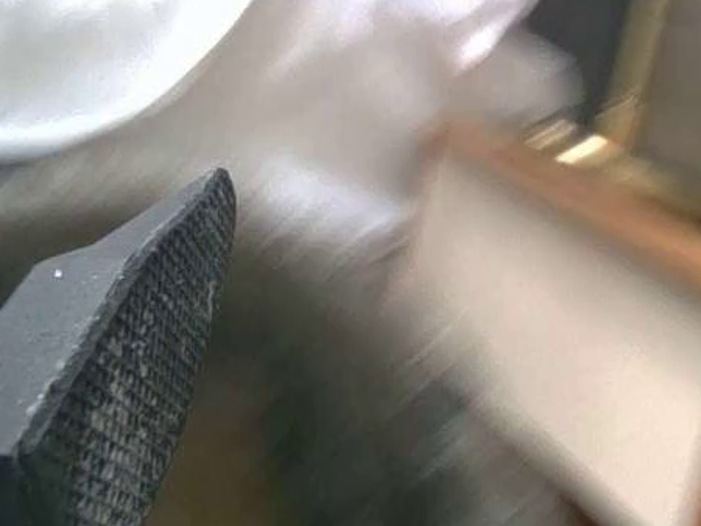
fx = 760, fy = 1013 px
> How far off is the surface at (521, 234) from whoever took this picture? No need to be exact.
0.65 m.
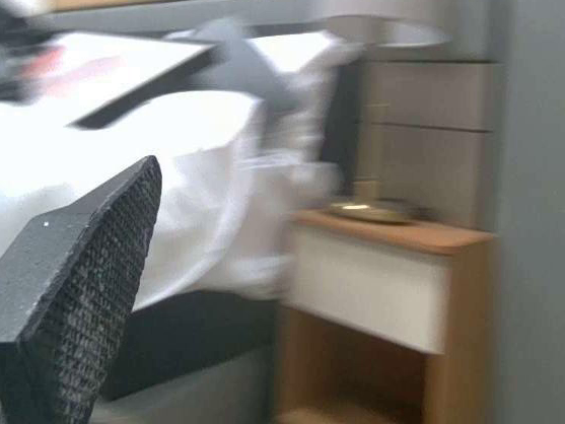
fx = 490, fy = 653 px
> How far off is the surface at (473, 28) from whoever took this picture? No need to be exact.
1.15 m.
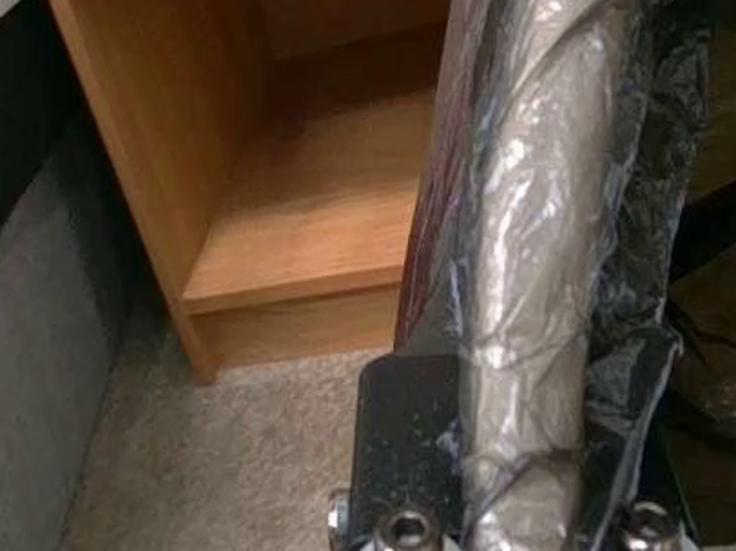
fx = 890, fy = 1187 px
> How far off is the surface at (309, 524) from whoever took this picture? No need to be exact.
0.61 m.
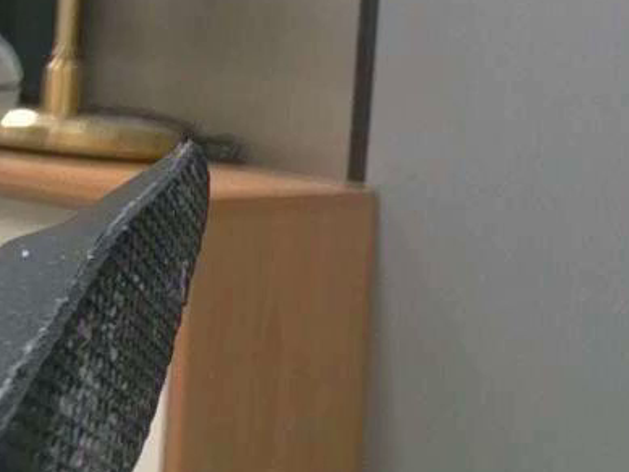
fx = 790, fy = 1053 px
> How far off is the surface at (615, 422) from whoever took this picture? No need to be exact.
0.73 m.
